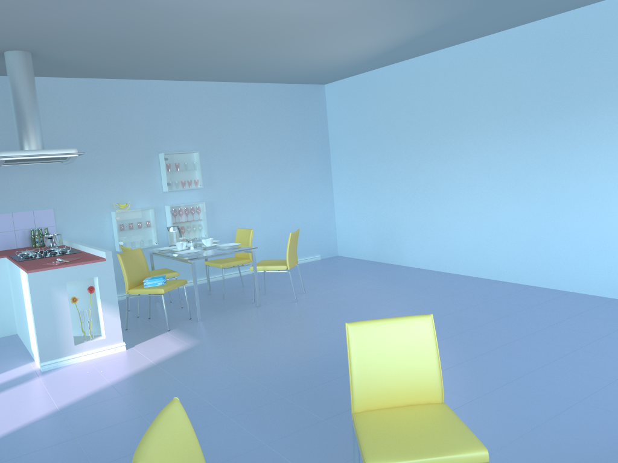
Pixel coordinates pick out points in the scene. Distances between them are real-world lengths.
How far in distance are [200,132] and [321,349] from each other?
148 inches

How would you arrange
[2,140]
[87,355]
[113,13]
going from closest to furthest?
[113,13] < [87,355] < [2,140]

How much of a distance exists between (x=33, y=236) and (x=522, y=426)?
191 inches

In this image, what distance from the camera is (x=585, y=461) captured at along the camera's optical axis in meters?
2.22

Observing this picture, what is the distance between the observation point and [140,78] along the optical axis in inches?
240

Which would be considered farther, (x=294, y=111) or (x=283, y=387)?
(x=294, y=111)

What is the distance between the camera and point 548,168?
490 cm

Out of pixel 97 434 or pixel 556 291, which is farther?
pixel 556 291

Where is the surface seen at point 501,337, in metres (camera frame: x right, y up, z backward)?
(1.37, -0.76, -3.80)

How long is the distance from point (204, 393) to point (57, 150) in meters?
2.49

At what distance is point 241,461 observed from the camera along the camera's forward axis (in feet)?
8.03

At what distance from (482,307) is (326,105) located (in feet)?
13.7

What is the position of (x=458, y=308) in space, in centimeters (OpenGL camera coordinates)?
(130, -67, -464)

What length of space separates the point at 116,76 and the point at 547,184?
4.62 meters

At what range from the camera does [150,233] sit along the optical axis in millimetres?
6176

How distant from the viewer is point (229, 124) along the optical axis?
686cm

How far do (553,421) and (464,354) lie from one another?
1.00m

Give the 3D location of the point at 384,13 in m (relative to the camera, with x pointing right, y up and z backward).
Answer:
(0.61, 1.76, -4.33)

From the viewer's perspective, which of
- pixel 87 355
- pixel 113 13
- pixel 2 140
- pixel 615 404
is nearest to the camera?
pixel 615 404

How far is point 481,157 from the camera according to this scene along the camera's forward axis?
217 inches

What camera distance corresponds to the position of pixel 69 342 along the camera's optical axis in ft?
13.2

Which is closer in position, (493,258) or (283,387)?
(283,387)

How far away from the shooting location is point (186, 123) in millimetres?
6531
